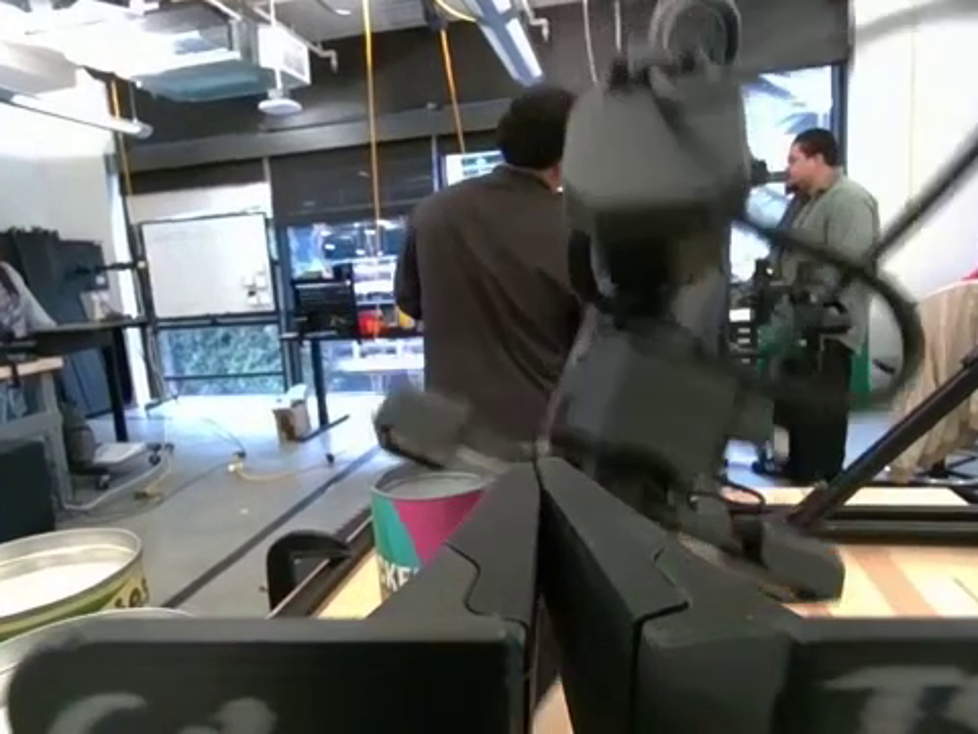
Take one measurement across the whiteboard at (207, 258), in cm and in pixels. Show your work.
Real size ≈ 73.1 cm
Endpoints: (204, 219), (213, 314)
Apparent size = √((213 − 204)² + (314 − 219)²) = 95 px
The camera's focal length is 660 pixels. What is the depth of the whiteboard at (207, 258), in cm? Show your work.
Distance from the camera = focal length × real size / apparent size = 660 × 73.1 / 95 = 507.9 cm
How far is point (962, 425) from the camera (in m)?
2.743
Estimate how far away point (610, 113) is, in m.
0.225
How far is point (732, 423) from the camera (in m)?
0.218
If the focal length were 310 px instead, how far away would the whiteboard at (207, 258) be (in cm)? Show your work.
Distance from the camera = focal length × real size / apparent size = 310 × 73.1 / 95 = 238.5 cm
